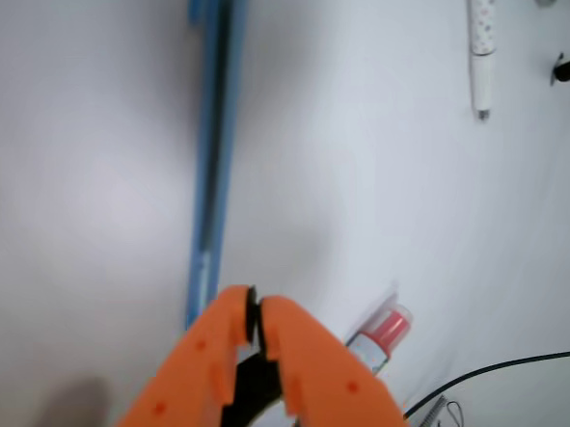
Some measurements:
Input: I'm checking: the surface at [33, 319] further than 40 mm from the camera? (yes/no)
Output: yes
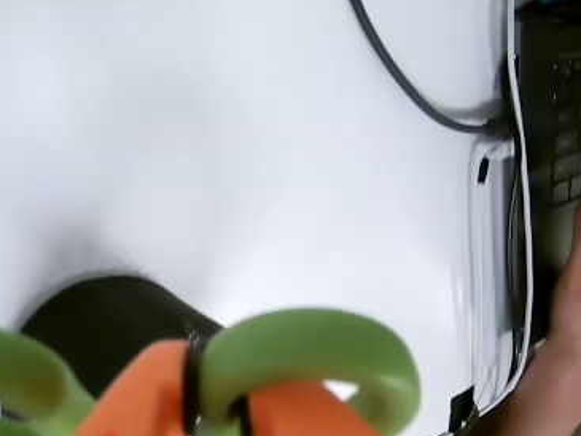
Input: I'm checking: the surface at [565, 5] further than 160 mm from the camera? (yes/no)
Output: yes
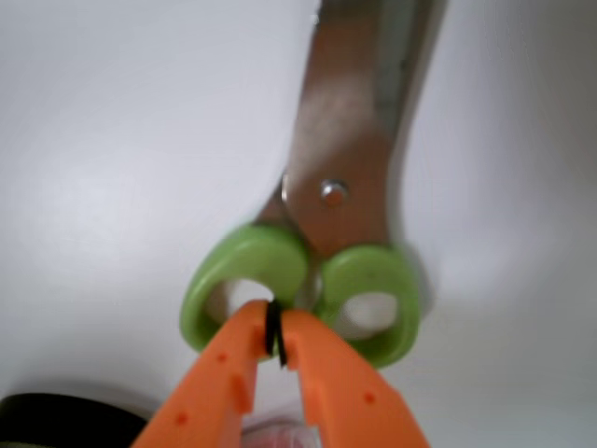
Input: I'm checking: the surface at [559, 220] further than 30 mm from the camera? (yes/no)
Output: yes
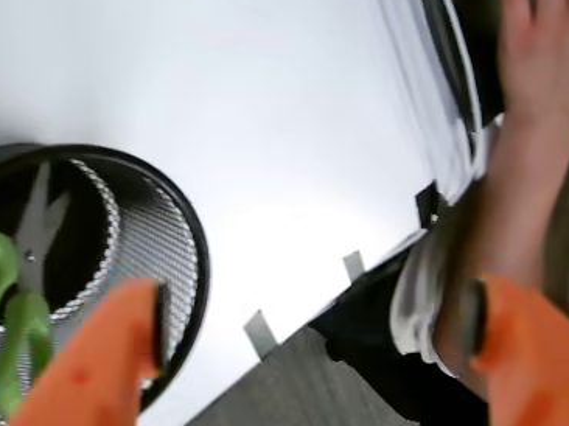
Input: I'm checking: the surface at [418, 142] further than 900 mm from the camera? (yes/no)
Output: no
